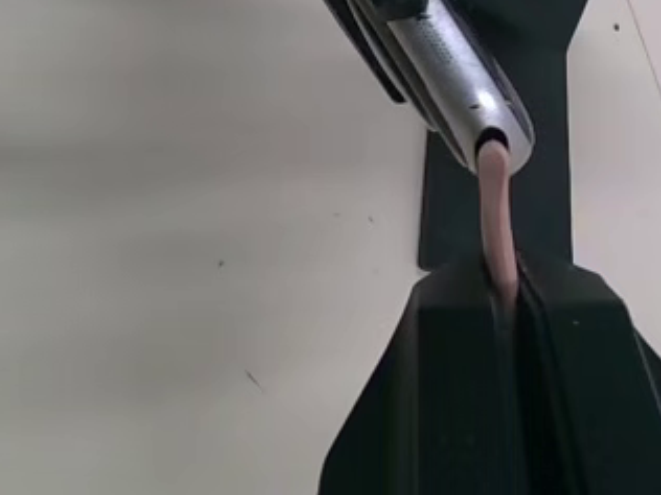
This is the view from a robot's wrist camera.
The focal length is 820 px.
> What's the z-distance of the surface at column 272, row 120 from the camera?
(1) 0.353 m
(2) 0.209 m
2
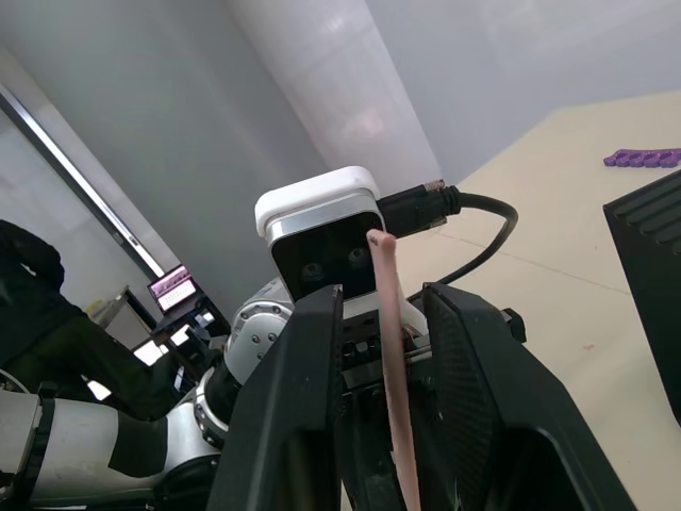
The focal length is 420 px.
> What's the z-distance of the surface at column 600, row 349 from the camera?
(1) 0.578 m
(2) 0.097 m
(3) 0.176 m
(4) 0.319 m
4
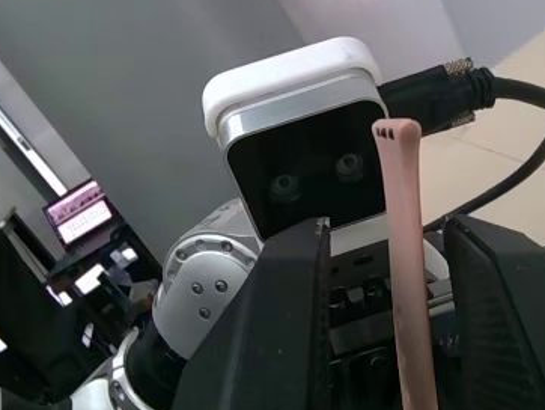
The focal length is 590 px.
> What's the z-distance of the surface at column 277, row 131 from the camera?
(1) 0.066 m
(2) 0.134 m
2
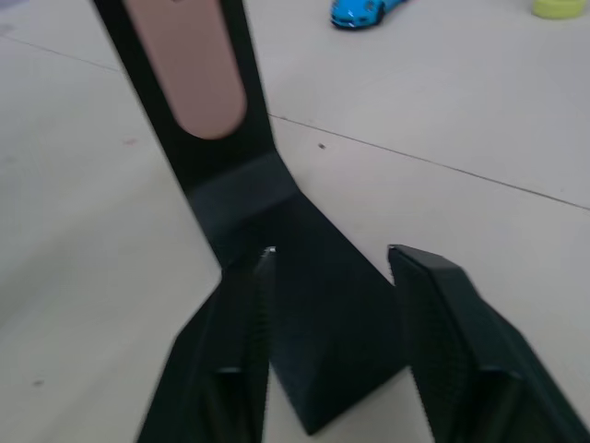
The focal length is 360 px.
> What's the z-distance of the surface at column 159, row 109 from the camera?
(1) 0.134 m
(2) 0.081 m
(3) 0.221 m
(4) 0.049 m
1
